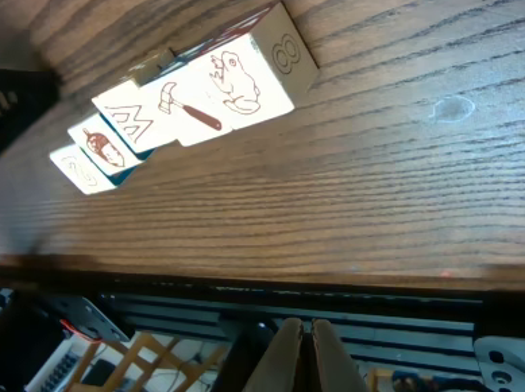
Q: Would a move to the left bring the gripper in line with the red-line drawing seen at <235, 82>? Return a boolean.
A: True
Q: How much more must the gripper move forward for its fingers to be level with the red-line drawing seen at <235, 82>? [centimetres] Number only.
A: 8.2
